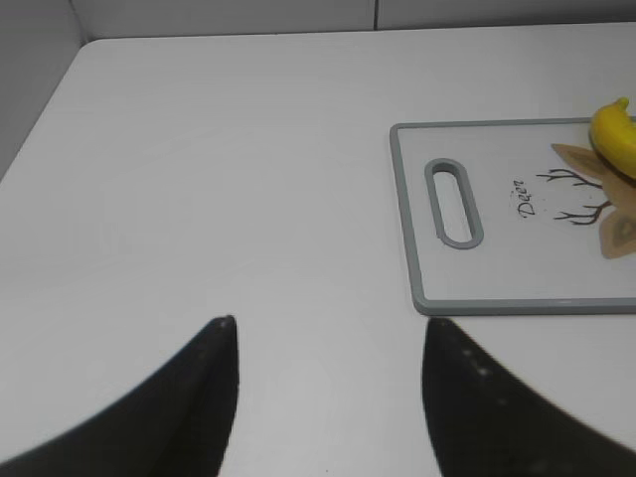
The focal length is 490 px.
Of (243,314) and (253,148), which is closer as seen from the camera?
(243,314)

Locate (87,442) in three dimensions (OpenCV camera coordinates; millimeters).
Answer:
(-32, 30, 67)

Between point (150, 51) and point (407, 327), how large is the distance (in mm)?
500

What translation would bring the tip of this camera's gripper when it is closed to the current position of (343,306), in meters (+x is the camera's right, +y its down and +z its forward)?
(0.016, 0.034, 0.271)

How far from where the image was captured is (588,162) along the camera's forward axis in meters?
0.475

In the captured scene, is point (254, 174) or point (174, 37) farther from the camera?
point (174, 37)

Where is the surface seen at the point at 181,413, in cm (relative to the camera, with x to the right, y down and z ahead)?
(-2.2, 3.0, 7.7)

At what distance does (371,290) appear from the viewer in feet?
1.312

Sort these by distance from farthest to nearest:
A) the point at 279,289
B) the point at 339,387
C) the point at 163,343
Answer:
the point at 279,289 → the point at 163,343 → the point at 339,387

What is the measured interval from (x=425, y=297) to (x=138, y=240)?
10.12 inches

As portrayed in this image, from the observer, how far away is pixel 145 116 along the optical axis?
557 millimetres

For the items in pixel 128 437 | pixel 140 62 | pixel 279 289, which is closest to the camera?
pixel 128 437

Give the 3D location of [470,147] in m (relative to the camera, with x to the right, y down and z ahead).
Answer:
(0.152, -0.078, 0.496)

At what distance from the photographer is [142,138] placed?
53.1cm

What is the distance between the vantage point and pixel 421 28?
661 mm

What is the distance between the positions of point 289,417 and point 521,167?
12.49 inches

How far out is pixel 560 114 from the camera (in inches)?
20.95

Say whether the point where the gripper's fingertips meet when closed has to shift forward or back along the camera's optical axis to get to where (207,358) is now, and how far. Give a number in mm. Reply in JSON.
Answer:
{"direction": "back", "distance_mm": 26}

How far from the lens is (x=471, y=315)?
383 mm

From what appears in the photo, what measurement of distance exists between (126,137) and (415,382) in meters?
0.393

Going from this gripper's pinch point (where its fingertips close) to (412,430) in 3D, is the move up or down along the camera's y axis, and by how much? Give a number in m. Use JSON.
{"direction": "down", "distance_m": 0.106}

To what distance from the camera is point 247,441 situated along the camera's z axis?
1.077 ft

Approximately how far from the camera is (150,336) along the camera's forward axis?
38.0 centimetres

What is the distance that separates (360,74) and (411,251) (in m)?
0.274

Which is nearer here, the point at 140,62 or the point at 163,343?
the point at 163,343

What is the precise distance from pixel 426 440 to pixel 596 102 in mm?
423

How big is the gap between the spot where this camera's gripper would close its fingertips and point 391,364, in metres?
0.254
